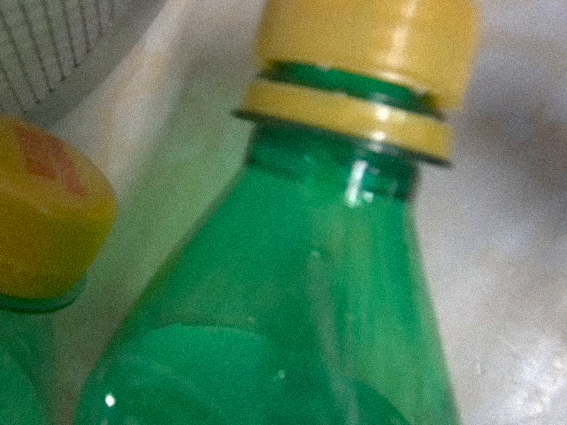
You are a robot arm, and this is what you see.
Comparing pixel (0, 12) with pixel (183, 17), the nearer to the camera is pixel (0, 12).
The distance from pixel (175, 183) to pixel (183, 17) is 3.5 centimeters.
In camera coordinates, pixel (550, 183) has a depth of 9.7 centimeters.
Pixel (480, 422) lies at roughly 10.5 centimeters from the camera.
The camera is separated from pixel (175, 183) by 10.6 centimeters.
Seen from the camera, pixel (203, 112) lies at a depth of 10.3 centimeters.
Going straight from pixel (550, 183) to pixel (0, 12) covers 10.5 centimeters.
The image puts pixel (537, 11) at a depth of 9.3 centimeters.
